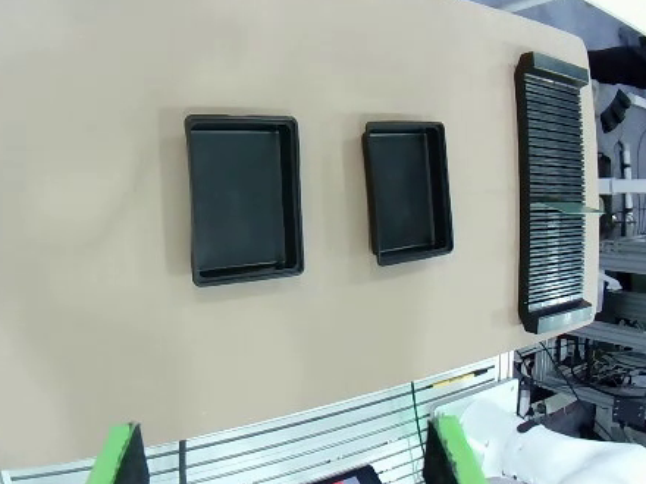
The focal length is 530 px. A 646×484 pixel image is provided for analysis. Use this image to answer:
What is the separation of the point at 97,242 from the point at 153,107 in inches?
6.44

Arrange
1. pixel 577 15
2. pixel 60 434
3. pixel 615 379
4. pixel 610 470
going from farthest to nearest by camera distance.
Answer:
1. pixel 577 15
2. pixel 615 379
3. pixel 610 470
4. pixel 60 434

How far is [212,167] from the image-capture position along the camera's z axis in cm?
60.0

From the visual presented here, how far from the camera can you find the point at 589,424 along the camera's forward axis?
2700 mm

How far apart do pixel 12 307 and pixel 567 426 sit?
282.1cm

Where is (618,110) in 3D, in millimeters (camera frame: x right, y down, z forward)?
(1571, -705, 2448)

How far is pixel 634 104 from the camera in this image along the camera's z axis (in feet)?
8.68

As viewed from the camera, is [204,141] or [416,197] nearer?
[204,141]

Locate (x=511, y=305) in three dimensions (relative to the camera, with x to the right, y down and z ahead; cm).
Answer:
(32.9, 10.8, 87.7)

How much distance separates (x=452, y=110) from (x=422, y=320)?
0.32 meters

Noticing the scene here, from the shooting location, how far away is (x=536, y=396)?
2.28 m

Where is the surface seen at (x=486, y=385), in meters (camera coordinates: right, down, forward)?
(0.347, 0.296, 1.050)

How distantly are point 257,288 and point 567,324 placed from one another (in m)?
0.60

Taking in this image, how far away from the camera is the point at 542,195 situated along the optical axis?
34.39 inches

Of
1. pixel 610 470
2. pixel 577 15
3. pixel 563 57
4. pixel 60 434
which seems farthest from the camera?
pixel 577 15

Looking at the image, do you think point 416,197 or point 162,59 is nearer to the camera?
point 162,59

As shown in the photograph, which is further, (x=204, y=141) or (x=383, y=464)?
(x=383, y=464)

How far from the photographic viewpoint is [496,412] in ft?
3.28

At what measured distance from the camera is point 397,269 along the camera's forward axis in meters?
0.74

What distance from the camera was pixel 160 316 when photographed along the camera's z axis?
0.58 m

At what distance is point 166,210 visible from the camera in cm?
57.8

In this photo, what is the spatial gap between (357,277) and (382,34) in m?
0.34

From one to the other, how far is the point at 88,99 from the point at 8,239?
6.93 inches
